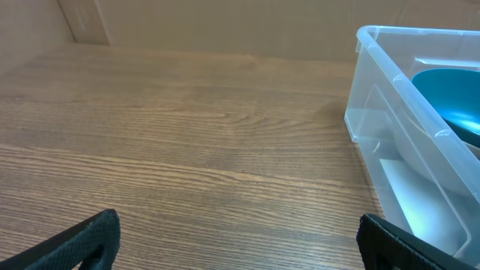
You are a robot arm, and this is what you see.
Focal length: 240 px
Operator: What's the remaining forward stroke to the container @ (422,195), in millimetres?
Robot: 149 millimetres
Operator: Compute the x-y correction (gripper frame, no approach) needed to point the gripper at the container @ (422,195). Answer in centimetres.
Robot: right 21.0 centimetres / down 11.2 centimetres
